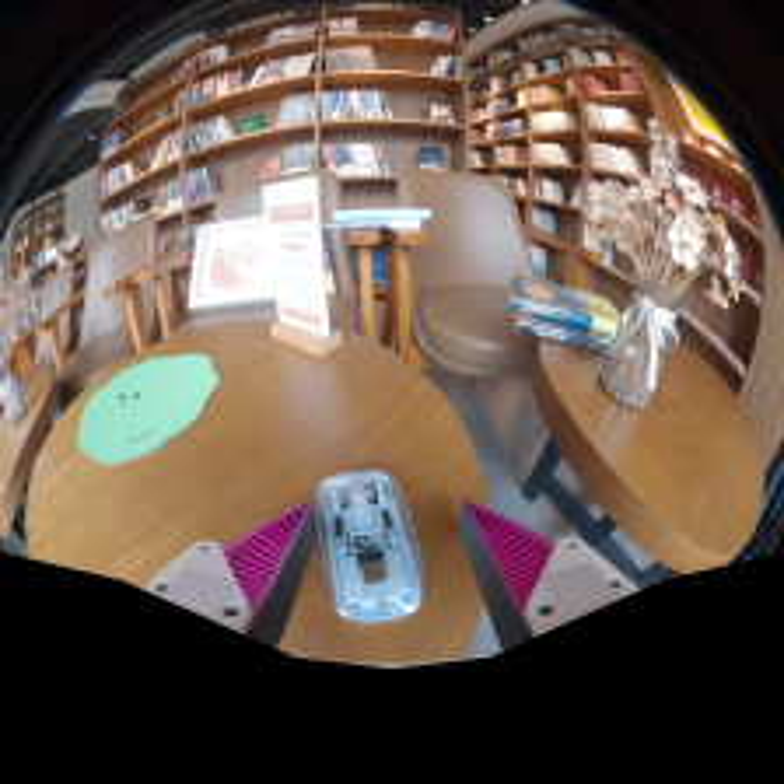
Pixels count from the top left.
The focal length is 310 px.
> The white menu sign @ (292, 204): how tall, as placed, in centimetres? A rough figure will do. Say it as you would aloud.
twenty-one centimetres
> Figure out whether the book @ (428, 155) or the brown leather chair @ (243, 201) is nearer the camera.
the brown leather chair
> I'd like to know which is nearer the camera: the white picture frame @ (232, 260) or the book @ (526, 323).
the book
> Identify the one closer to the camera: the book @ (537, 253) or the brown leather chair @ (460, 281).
the brown leather chair
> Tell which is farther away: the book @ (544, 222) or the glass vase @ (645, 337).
the book
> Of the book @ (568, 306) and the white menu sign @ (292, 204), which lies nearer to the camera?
the white menu sign
